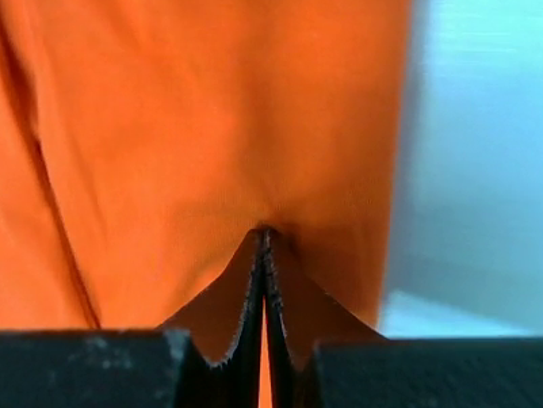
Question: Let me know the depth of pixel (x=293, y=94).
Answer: about 12.0 cm

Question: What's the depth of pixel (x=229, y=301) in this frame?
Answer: about 9.7 cm

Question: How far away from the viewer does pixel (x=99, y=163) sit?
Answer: about 15.6 cm

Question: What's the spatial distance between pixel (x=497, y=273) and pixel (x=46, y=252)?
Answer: about 14.6 cm

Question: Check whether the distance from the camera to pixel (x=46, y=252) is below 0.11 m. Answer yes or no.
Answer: no

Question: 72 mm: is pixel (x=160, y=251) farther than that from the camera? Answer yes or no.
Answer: yes

